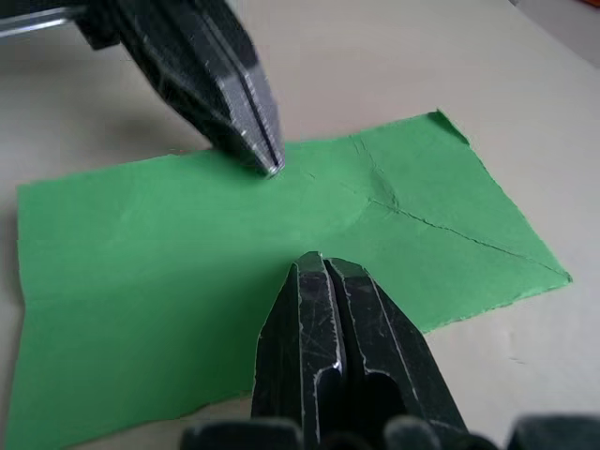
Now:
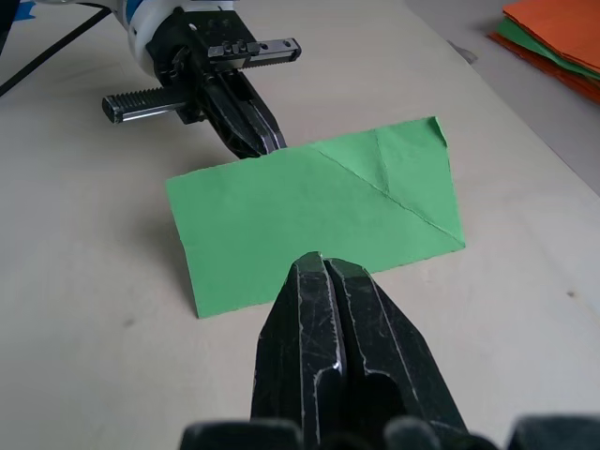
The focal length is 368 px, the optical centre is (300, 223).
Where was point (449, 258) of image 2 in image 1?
[542, 308]
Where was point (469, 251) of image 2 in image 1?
[575, 294]
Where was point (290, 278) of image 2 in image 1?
on the gripper
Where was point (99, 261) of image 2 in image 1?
out of view
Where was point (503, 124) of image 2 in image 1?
[579, 81]
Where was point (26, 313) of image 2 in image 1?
out of view
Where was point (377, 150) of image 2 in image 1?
moved
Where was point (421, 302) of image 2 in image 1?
[506, 408]
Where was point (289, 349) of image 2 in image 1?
on the gripper
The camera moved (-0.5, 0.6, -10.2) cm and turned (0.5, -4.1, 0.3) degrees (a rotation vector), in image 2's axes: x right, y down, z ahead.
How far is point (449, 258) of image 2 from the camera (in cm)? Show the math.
Same point in image 1: (542, 308)
Lens distortion: small
Without the rotation = (542, 308) rotated by (-0.5, 4.1, -0.3) degrees = (583, 315)
Parallax in x = 583 - 449 = 134 px
Pixels from centre = 583 - 300 = 283 px
Depth = (focal length * move right - pixels from centre * move ahead) / parallax = (368 * (-0.5) - 283 * (-10.2)) / 134 = (-184 - (-2886.6)) / 134 = 2702.6 / 134 = 20.2 cm
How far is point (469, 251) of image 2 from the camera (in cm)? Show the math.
Same point in image 1: (575, 294)
Lens distortion: small
Without the rotation = (575, 294) rotated by (-0.5, 4.1, -0.3) degrees = (619, 300)
Parallax in x = 619 - 469 = 150 px
Pixels from centre = 619 - 300 = 319 px
Depth = (focal length * move right - pixels from centre * move ahead) / parallax = (368 * (-0.5) - 319 * (-10.2)) / 150 = (-184 - (-3253.8)) / 150 = 3069.8 / 150 = 20.5 cm
